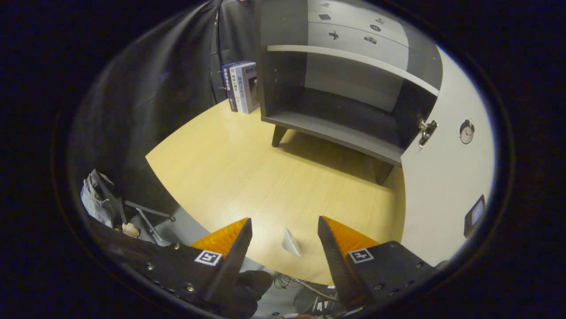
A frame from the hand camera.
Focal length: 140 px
<question>Estimate the camera's range to the cabinet @ (336, 88).</question>
<answer>418 mm</answer>
<question>Which is further off, pixel (231, 64) or pixel (387, 178)?</question>
<answer>pixel (231, 64)</answer>
<question>Nearer to camera: pixel (208, 196), or pixel (203, 173)?</question>
<answer>pixel (208, 196)</answer>
<question>Quick sanity check: pixel (377, 77) more than 600 mm out from the camera? Reply YES or NO.</question>
<answer>NO</answer>
<question>camera to pixel (231, 199) distance pls</question>
<answer>305 mm</answer>
<question>What distance separates pixel (231, 64) from pixel (387, 178)?</question>
<answer>709 mm</answer>
<question>Give me the range from the camera to pixel (296, 190).</question>
<answer>322 mm</answer>
